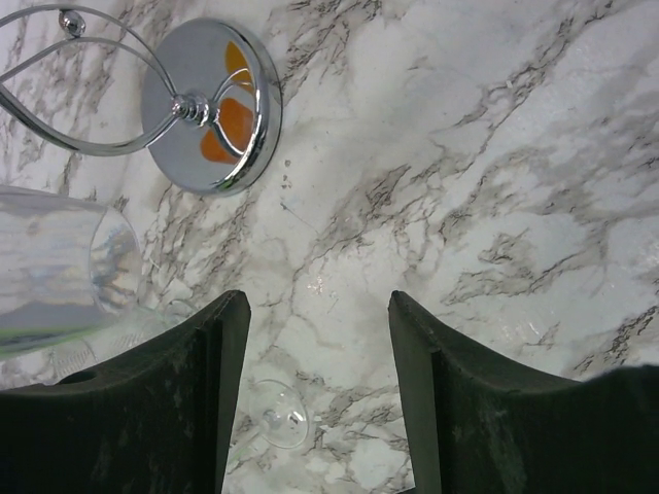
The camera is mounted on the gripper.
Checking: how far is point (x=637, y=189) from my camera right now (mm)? I'd estimate 226 millimeters.
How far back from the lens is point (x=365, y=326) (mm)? I'd say 322 millimeters.
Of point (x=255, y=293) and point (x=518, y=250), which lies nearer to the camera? Looks like point (x=518, y=250).
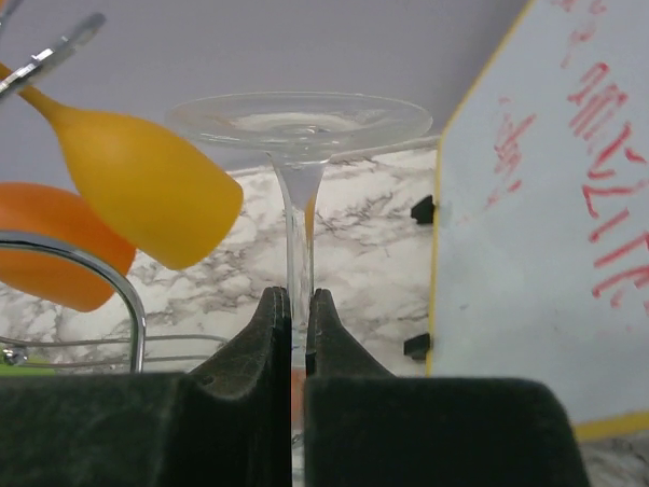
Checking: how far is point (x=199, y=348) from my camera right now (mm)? I'd estimate 483 millimeters.
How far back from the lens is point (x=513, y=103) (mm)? I'd say 336 millimeters.
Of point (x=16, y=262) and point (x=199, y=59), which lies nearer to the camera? Looks like point (x=16, y=262).
